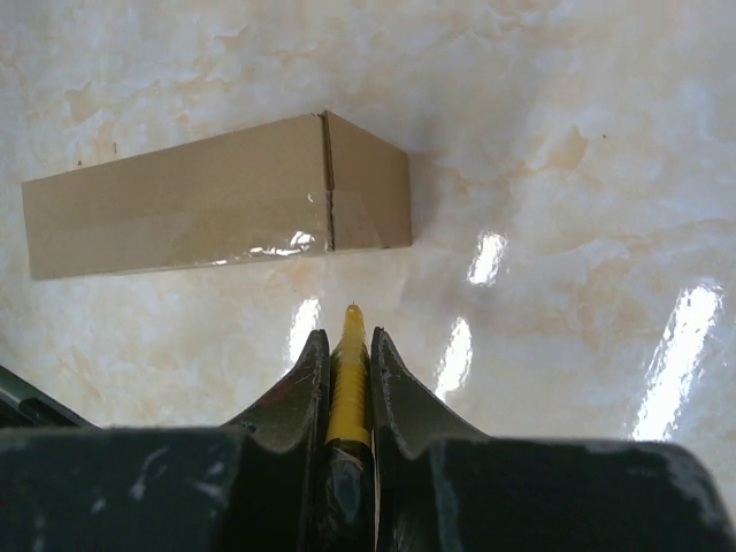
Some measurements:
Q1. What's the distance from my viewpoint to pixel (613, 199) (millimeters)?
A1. Around 207 mm

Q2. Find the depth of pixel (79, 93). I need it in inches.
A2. Around 13.5 in

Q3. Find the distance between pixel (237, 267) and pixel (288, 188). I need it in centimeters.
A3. Around 14.0 cm

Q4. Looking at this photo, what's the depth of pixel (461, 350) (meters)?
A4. Around 0.239 m

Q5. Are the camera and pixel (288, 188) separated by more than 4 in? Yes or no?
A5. Yes

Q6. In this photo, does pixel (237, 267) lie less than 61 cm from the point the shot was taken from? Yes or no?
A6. Yes

